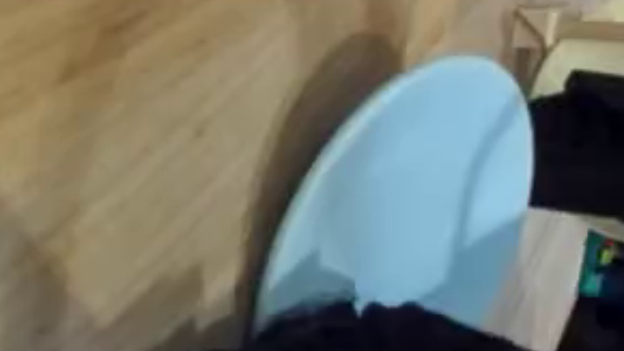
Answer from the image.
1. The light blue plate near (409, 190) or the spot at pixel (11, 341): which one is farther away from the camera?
light blue plate near (409, 190)
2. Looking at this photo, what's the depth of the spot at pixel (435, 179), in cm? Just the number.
21
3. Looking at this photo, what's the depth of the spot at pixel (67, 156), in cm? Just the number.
12
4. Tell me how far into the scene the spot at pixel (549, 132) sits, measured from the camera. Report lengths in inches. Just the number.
11
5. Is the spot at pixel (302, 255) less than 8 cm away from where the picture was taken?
Nope.
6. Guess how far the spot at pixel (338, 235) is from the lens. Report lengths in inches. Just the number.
8
